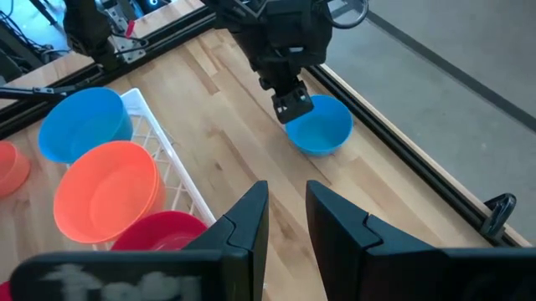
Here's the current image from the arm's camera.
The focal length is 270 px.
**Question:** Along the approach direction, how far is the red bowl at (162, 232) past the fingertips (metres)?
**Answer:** 0.150

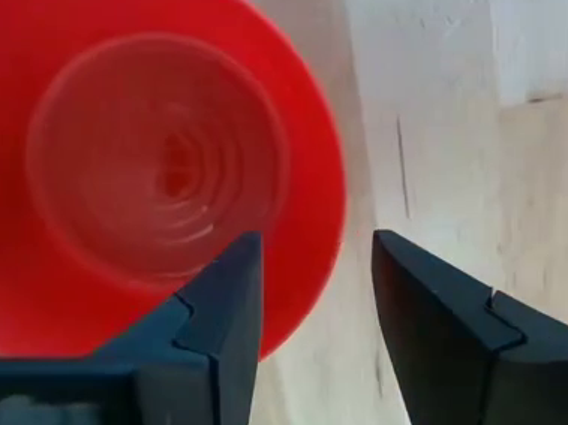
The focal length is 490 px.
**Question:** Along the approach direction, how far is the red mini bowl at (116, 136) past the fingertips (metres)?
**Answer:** 0.062

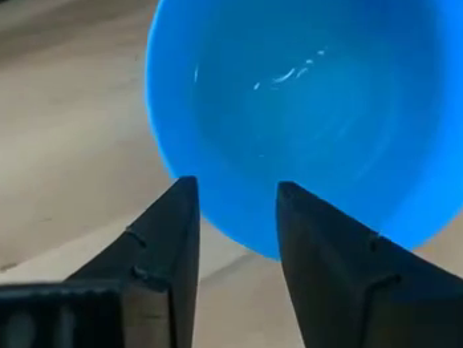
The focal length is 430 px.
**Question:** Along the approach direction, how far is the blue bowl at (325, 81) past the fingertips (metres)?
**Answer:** 0.078

